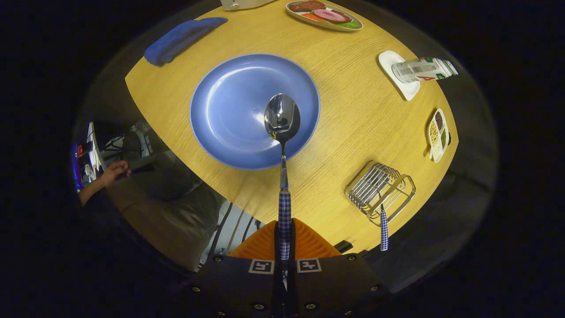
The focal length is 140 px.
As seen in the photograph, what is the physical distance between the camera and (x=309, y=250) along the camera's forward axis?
8.4 cm

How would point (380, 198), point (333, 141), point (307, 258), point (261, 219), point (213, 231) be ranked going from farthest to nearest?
point (213, 231) → point (261, 219) → point (333, 141) → point (380, 198) → point (307, 258)

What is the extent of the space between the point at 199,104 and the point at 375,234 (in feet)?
1.890

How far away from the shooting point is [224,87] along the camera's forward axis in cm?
18.7

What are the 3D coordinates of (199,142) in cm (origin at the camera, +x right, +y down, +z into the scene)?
(-13.0, -3.8, 18.6)

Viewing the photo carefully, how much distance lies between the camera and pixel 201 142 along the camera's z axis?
189 mm

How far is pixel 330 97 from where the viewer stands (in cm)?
21.5

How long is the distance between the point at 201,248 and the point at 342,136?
0.445m

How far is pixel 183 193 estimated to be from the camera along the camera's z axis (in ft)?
1.186

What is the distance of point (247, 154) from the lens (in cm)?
22.7

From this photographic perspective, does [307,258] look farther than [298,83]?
No

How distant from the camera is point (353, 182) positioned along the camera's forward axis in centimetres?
25.8

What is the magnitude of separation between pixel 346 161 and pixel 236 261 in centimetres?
24.9

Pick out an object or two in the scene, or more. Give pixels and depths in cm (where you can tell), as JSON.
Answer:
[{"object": "bottle", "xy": [423, 70]}, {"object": "wire cutlery holder", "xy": [381, 187]}, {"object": "blue plate", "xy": [229, 111], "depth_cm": 20.6}, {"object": "round wooden table", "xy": [353, 123], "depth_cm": 23.2}, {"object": "folded blue cloth", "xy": [183, 39]}, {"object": "spoon", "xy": [282, 128], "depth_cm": 16.6}]

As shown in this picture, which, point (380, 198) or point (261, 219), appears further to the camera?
point (261, 219)

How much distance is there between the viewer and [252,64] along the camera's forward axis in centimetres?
17.1

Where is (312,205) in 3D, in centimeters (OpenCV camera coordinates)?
(5.1, 9.3, 27.6)

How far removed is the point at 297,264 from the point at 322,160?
0.680ft
